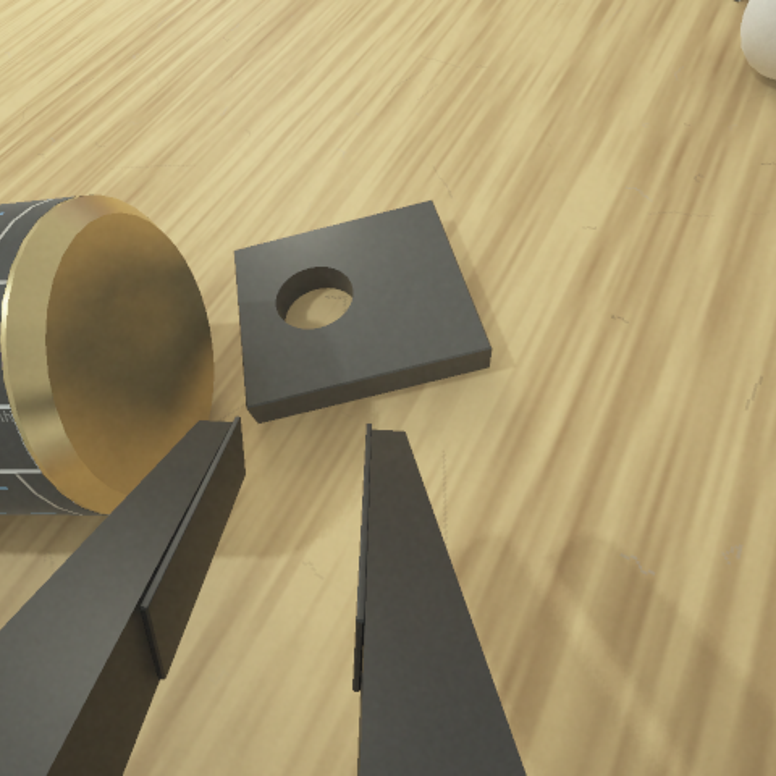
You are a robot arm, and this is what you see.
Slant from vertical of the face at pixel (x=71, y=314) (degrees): 0
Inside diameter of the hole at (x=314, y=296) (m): 0.025
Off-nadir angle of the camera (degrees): 30
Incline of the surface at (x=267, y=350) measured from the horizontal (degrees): 0
